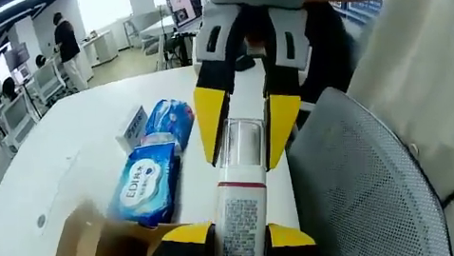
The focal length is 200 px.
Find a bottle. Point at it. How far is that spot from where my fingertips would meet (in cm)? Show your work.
Where the fingertips would meet: at (236, 208), depth ≈ 12.4 cm
Bottle: at (242, 187), depth ≈ 10.3 cm
Forward = object depth - fingertip depth = 10.3 - 12.4 = -2.1 cm
Right of the fingertips ≈ 0.4 cm
Down from the fingertips ≈ -2.1 cm
Straight-line distance = √(forward² + right² + down²) = √((-2.1)² + 0.4² + (-2.1)²) = 3.0 cm
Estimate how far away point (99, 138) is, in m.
0.487
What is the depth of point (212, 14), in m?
0.137
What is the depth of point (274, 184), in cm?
33.9
